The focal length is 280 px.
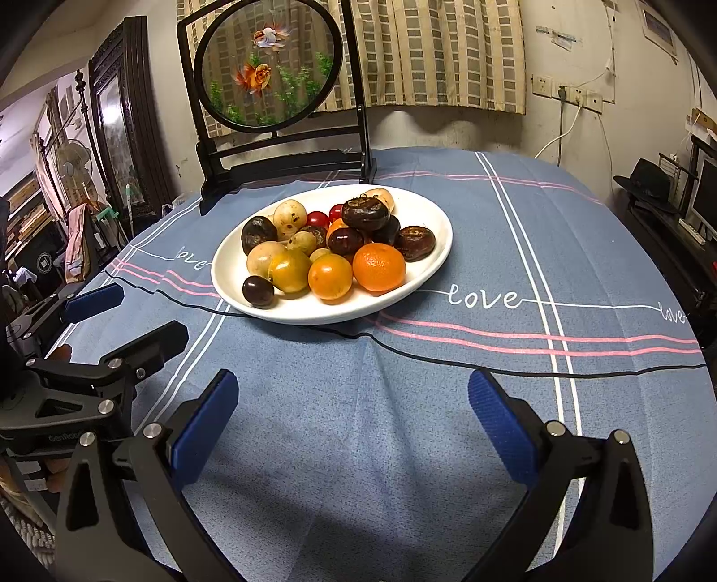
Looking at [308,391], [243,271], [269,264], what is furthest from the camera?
[243,271]

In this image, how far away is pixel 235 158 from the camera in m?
1.185

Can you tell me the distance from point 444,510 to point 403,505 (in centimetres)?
2.3

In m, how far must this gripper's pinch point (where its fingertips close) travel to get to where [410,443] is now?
0.063

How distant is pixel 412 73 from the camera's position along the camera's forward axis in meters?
0.720

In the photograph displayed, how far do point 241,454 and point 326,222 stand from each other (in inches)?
10.17

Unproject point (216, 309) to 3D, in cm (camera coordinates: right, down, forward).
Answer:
(-14.4, 1.8, 26.0)

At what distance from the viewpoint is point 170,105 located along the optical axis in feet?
3.324

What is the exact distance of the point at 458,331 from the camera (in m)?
0.201

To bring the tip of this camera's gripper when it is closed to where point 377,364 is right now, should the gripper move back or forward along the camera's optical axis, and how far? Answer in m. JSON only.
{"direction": "forward", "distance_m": 0.052}

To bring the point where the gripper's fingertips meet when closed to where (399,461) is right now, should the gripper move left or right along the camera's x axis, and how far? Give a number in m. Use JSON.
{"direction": "right", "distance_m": 0.024}

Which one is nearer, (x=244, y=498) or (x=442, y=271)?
(x=244, y=498)

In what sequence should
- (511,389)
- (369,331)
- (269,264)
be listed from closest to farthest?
(511,389)
(369,331)
(269,264)

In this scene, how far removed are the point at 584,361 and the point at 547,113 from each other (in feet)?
3.572

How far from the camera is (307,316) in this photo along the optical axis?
0.189 m

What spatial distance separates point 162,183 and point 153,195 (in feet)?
0.318

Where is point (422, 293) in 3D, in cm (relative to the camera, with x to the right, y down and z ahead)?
(6.0, 0.0, 23.9)

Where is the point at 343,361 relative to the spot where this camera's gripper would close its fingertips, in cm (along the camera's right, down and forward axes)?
(-0.9, 1.5, 7.0)

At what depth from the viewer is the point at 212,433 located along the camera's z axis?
0.078 m

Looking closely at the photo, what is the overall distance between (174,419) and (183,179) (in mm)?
1765

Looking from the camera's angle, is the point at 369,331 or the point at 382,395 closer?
the point at 382,395

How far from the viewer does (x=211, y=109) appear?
404 millimetres

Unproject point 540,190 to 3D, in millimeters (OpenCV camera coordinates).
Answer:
(299, -165, 350)

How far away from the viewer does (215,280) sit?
0.783ft

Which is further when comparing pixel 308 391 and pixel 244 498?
pixel 308 391

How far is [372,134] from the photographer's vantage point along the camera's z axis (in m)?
0.986

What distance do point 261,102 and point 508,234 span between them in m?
0.473
